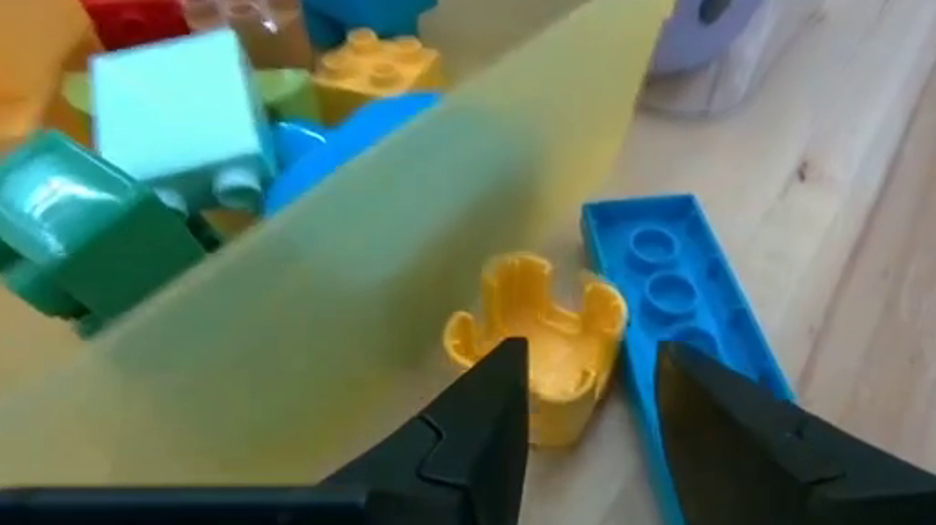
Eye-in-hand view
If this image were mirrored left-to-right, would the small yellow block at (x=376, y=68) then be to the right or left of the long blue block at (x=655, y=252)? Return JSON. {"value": "right"}
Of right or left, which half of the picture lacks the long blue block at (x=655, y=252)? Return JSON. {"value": "left"}
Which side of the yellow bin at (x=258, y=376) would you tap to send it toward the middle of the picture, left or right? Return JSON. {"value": "left"}
